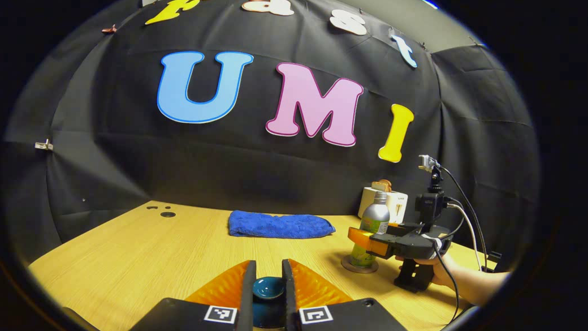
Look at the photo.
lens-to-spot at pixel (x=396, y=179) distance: 815 millimetres
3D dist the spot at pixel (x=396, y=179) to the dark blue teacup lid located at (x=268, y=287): 902 millimetres
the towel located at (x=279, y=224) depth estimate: 539 millimetres
